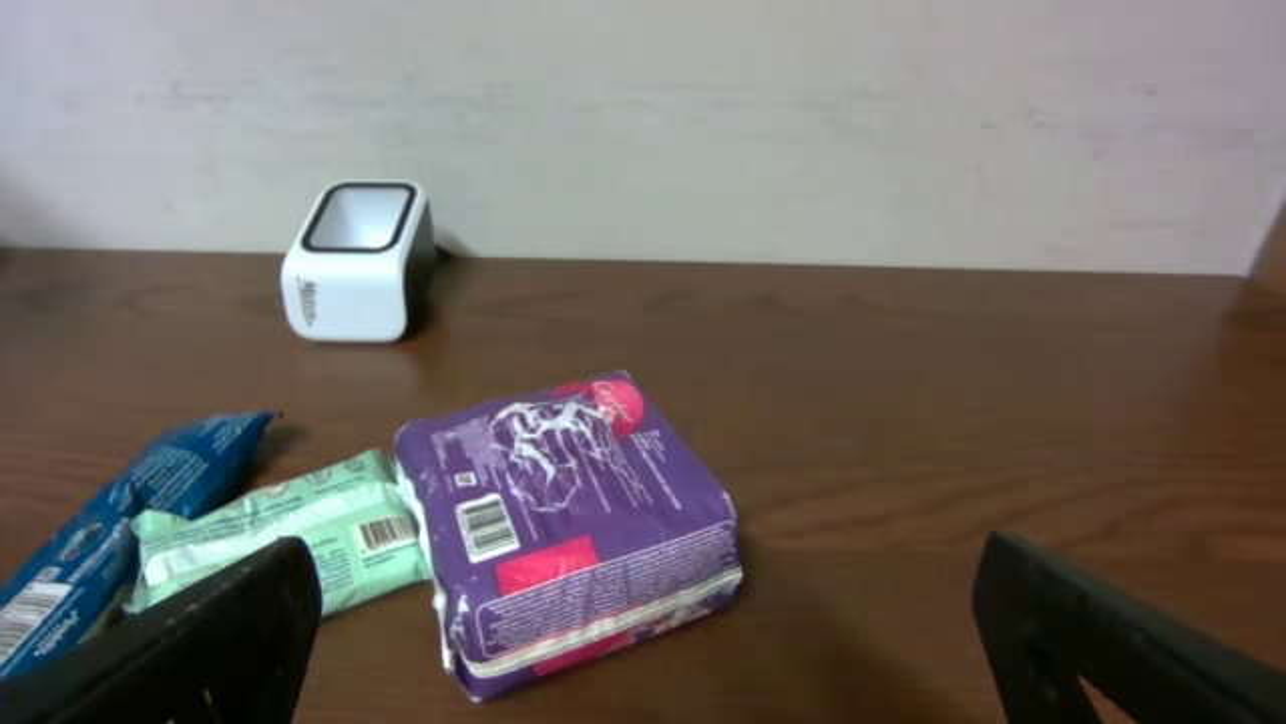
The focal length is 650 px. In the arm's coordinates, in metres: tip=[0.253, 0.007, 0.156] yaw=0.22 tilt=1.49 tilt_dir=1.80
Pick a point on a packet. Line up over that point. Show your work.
Packet: at (336, 505)
Spot straight below the gripper: below the image
Offset right in the image ≈ -0.138 m
Offset up in the image ≈ 0.154 m
Image right, in the arm's axes = (cos(yaw), sin(yaw)) = (cos(0.22), sin(0.22)) = (0.976, 0.218)
Image up, in the arm's axes = (-sin(yaw), cos(yaw)) = (-0.218, 0.976)
Move = offset right × image right + offset up × image up = -0.138 × (0.976, 0.218) + 0.154 × (-0.218, 0.976) = (-0.168, 0.120) m
Target = tip + move = (0.253, 0.007) + (-0.168, 0.120) = (0.085, 0.127) m
Length of the move = √((-0.168)² + 0.120²) = 0.206 m
Lined up before the move (within 0.02 m)? 0.206 ≥ 0.02, so no
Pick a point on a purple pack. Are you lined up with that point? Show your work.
Purple pack: at (577, 523)
Spot straight below the gripper: below the image
Offset right in the image ≈ -0.026 m
Offset up in the image ≈ 0.123 m
Image right, in the arm's axes = (cos(yaw), sin(yaw)) = (cos(0.22), sin(0.22)) = (0.976, 0.218)
Image up, in the arm's axes = (-sin(yaw), cos(yaw)) = (-0.218, 0.976)
Move = offset right × image right + offset up × image up = -0.026 × (0.976, 0.218) + 0.123 × (-0.218, 0.976) = (-0.052, 0.114) m
Target = tip + move = (0.253, 0.007) + (-0.052, 0.114) = (0.201, 0.121) m
Length of the move = √((-0.052)² + 0.114²) = 0.125 m
Lined up (within 0.02 m)? 0.125 ≥ 0.02, so no
